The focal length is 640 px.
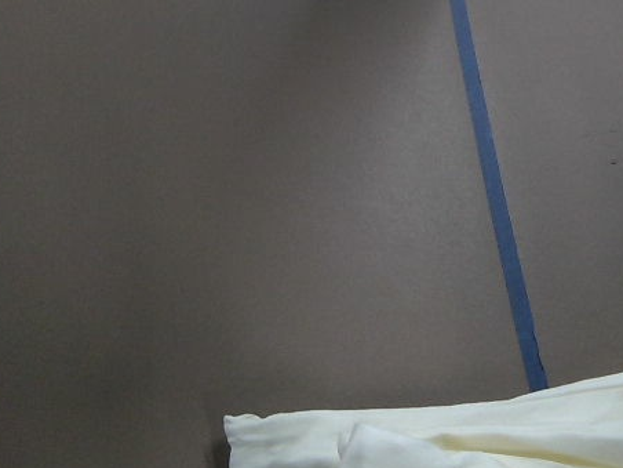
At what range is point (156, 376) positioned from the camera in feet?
0.898

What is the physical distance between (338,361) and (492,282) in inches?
3.40

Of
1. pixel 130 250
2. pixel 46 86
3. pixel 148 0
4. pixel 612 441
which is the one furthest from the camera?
pixel 148 0

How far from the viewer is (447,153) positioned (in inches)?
13.15

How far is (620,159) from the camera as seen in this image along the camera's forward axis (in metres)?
0.347

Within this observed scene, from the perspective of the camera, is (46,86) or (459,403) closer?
(459,403)

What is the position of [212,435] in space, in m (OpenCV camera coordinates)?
(-0.040, 0.082, 0.267)

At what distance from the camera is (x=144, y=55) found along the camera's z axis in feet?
1.098

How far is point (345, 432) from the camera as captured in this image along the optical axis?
10.28 inches

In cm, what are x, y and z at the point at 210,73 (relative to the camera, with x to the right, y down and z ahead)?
(-5.2, -8.3, 33.5)

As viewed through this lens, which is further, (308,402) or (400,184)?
(400,184)

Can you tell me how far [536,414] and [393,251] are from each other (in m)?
0.097

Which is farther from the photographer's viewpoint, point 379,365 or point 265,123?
point 265,123

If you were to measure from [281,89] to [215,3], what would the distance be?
0.065 meters

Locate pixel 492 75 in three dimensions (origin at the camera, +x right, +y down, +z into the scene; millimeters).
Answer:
(103, -90, 358)

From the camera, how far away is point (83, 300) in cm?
28.3

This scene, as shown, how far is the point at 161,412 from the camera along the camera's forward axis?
0.881 ft

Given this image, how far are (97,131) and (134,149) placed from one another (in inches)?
0.79

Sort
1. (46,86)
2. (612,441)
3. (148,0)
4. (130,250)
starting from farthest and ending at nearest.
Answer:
(148,0)
(46,86)
(130,250)
(612,441)

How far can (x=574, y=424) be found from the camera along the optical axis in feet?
0.873

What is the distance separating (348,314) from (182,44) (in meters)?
0.166

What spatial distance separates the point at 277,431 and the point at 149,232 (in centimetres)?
10.7

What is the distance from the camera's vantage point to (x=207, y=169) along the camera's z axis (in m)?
0.313
